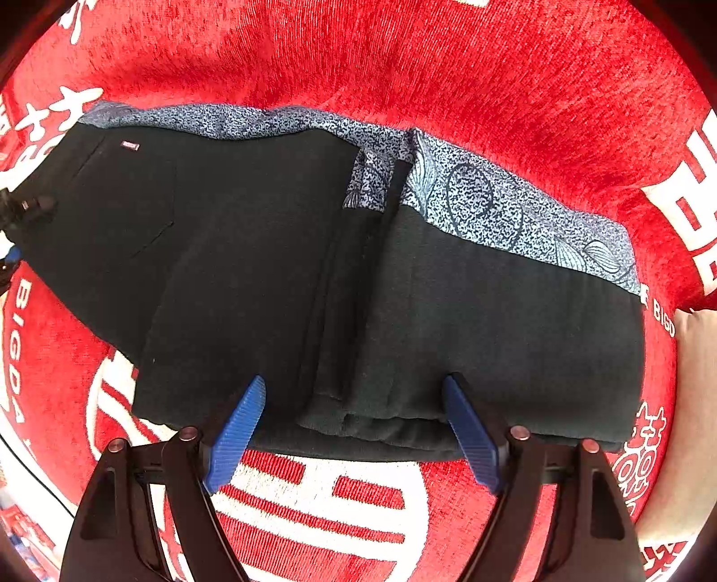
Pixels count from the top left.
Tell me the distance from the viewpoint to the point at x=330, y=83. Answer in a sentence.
The depth of the point at x=330, y=83 is 17.8 cm.
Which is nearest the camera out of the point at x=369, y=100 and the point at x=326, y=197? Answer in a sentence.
Between the point at x=369, y=100 and the point at x=326, y=197, the lens is nearest to the point at x=326, y=197.
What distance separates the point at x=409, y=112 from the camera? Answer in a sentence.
The range from the camera to the point at x=409, y=112 is 17.6 cm.
